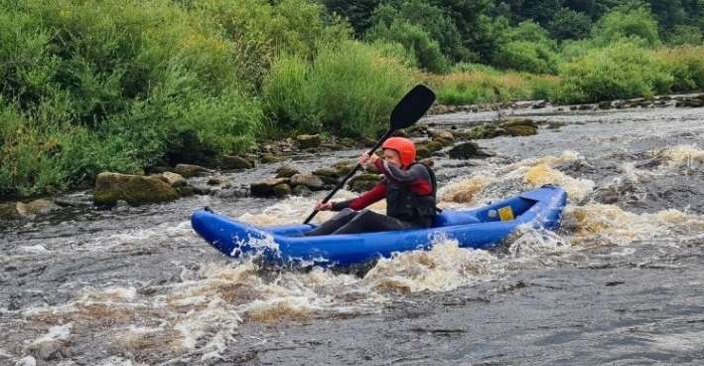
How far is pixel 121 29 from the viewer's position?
1681cm

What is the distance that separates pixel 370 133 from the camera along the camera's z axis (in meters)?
21.9

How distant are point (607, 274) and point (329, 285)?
7.88ft

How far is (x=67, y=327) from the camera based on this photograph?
625cm

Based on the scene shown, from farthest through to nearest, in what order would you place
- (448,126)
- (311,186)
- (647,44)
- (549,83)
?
(647,44) → (549,83) → (448,126) → (311,186)

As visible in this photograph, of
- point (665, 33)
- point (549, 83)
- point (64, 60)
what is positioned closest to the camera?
point (64, 60)

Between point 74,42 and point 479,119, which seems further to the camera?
point 479,119

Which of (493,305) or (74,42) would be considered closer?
(493,305)

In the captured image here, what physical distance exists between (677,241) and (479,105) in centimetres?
2752

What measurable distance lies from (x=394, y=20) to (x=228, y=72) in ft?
95.7

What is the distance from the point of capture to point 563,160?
14.2m

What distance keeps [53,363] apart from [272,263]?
2.41 metres

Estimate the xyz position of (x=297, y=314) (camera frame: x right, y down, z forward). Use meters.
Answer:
(-0.41, 0.99, 6.49)

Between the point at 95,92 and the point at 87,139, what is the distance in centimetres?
108

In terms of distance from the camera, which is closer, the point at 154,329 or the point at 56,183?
the point at 154,329

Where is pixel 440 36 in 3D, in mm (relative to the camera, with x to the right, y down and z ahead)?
(5185, -8589, 50043)

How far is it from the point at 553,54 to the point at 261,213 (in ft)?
161

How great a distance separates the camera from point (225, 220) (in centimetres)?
763

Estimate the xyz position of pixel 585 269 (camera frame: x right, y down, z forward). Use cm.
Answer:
(209, 77, 763)

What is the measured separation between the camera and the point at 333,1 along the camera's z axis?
53322mm

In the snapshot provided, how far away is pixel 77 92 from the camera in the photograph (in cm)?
1574

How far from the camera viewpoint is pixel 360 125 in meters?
21.7

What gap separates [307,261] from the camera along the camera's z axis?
750 cm
